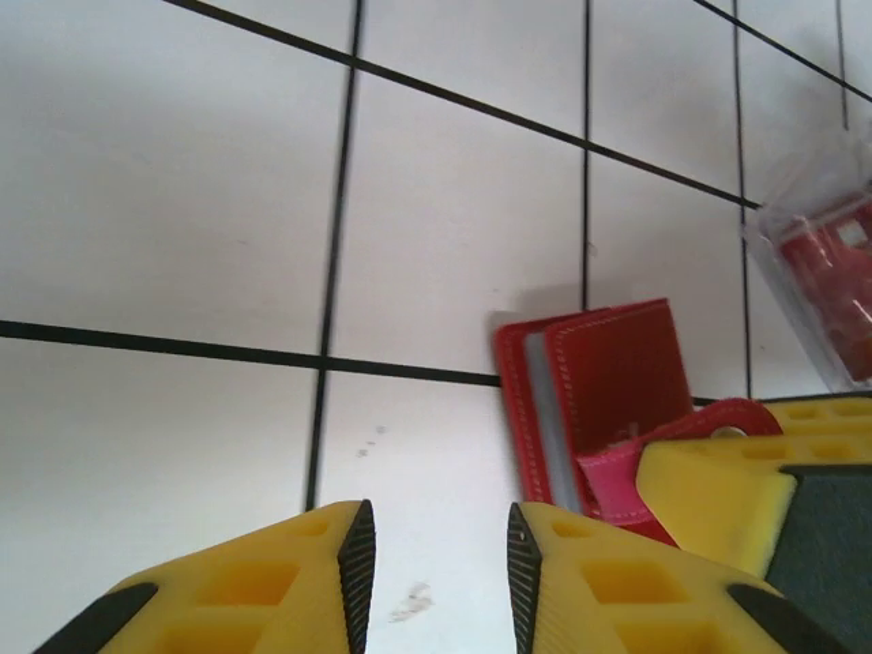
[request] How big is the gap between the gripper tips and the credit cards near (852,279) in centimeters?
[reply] Approximately 25.3 centimeters.
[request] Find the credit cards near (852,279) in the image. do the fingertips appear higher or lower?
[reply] Lower.
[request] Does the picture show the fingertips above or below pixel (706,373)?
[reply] Below.
